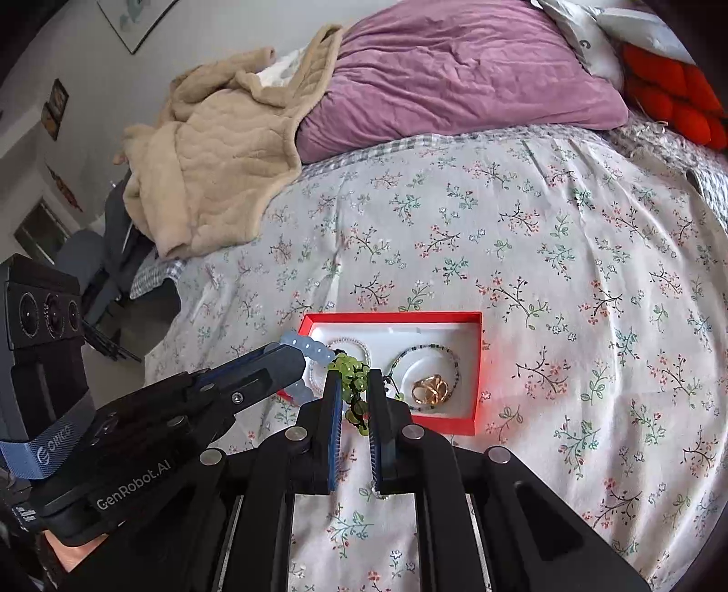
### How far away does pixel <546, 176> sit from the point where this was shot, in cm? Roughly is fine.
The camera is separated from pixel <546, 176> by 29 cm.

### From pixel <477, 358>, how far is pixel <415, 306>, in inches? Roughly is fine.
The actual distance between pixel <477, 358> and pixel <415, 306> is close to 5 in.

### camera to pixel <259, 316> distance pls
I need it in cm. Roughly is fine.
In this image, the depth of pixel <259, 316> is roughly 41 cm.

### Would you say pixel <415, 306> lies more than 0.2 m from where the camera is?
yes

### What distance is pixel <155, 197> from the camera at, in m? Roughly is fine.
From the viewpoint of this photo, pixel <155, 197> is 0.63 m away.

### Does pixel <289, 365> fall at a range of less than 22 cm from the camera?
yes

